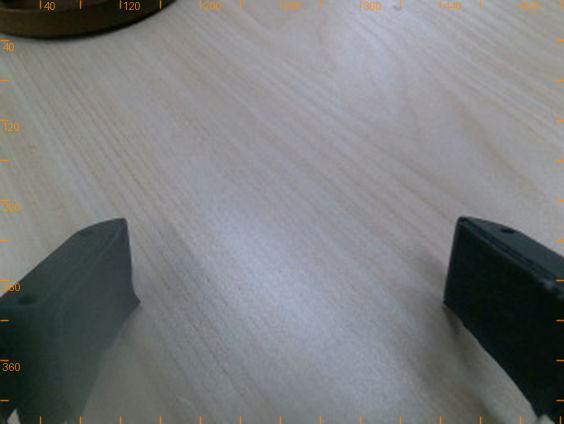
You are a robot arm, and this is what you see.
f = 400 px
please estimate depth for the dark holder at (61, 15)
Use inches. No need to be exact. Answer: The dark holder at (61, 15) lies at roughly 5 inches from the camera.
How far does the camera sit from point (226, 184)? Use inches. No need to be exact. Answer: The z-distance from the camera to point (226, 184) is 5 inches.
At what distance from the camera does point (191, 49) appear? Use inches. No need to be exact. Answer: Measured from the camera, point (191, 49) is 6 inches away.
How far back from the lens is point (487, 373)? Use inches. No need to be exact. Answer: Relative to the camera, point (487, 373) sits at a depth of 4 inches.
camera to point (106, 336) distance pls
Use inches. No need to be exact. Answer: The distance from the camera to point (106, 336) comes out to 3 inches.
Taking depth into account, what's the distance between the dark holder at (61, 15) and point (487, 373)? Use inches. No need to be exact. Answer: Measured point to point, the dark holder at (61, 15) and point (487, 373) are 7 inches apart.
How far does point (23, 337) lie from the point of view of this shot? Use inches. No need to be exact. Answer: Measured from the camera, point (23, 337) is 2 inches away.
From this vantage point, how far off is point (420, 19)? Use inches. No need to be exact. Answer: The image puts point (420, 19) at a depth of 6 inches.
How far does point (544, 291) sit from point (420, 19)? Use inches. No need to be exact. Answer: Going straight from point (420, 19) to point (544, 291) covers 5 inches.
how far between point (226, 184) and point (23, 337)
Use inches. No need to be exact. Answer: The direct distance between point (226, 184) and point (23, 337) works out to 3 inches.
